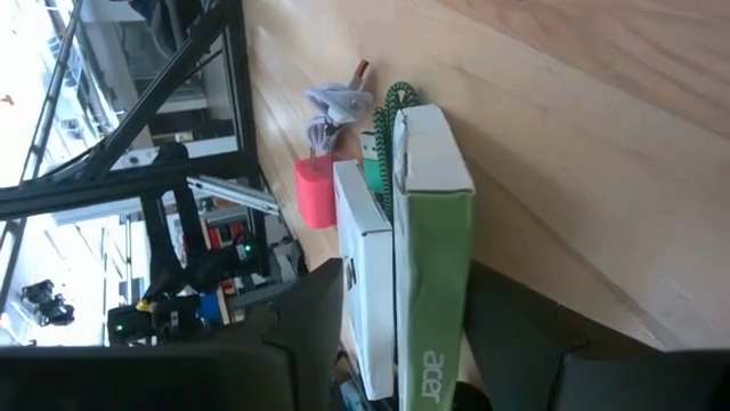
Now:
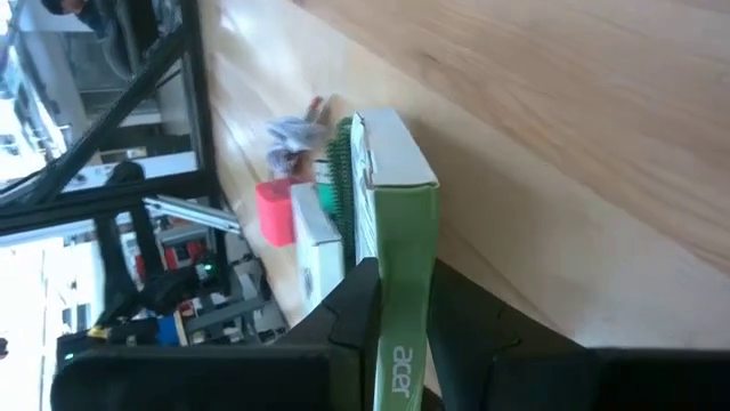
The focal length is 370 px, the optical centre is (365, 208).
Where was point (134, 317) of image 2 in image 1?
[178, 294]
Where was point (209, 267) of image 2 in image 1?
[248, 248]
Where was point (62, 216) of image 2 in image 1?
[110, 193]
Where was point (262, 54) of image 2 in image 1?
[304, 20]
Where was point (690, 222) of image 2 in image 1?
out of view
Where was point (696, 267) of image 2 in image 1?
out of view
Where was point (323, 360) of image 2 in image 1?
on the gripper
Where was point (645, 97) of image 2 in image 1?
out of view
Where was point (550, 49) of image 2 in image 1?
out of view
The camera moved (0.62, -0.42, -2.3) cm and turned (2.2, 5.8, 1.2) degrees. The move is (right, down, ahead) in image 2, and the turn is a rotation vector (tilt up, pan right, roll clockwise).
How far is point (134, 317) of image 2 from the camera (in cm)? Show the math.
Match in image 1: (178, 294)
Lens distortion: small
With the camera's turn undone = (178, 294) rotated by (-2.2, -5.8, -1.2) degrees = (128, 319)
Parallax in x = 128 - 134 = -6 px, too small to triangulate
Depth ≈ 63.4 cm
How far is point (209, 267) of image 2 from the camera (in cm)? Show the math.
Match in image 1: (248, 248)
Lens distortion: small
With the camera's turn undone = (248, 248) rotated by (-2.2, -5.8, -1.2) degrees = (206, 267)
Parallax in x = 206 - 209 = -3 px, too small to triangulate
Depth ≈ 71.6 cm
